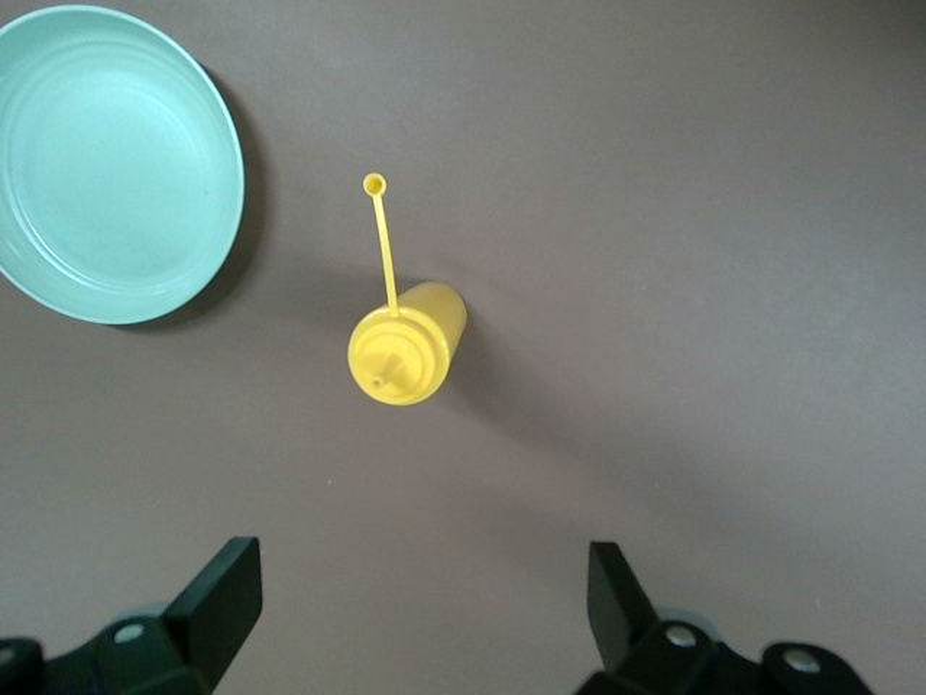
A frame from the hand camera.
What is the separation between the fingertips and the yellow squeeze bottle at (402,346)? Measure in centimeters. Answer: About 10.6 centimeters
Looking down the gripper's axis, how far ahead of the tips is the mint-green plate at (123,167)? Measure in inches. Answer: About 9.6 inches
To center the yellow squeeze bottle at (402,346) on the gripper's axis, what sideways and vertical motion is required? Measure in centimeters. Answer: Left by 1.6 centimeters / up by 5.1 centimeters
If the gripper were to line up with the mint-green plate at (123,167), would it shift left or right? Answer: Left
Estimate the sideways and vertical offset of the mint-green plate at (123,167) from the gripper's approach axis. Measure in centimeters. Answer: Left by 22.4 centimeters / up by 15.9 centimeters
